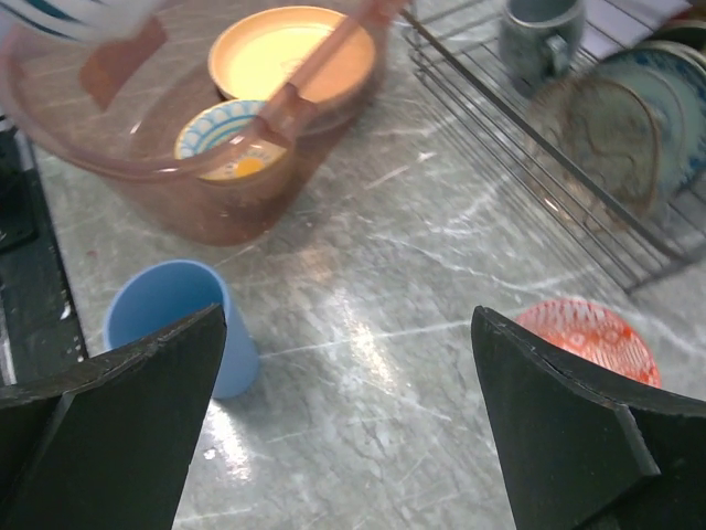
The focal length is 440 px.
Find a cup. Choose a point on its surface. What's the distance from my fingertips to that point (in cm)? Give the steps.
Where the fingertips would meet: at (345, 316), depth ≈ 14.9 cm
Cup: at (541, 30), depth ≈ 45.9 cm
Ahead = object depth − fingertip depth = 45.9 − 14.9 = 31.0 cm
Right of the fingertips ≈ 19.7 cm
Down from the fingertips ≈ -26.6 cm
Total distance = √(ahead² + right² + down²) = √(31.0² + 19.7² + (-26.6)²) = 45.4 cm
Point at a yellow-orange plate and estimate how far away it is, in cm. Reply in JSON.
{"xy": [260, 50], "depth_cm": 56.9}
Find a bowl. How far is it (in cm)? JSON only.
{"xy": [585, 328], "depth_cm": 36.9}
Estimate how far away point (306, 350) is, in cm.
41.1
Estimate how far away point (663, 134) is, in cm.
37.3
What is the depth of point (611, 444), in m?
0.065
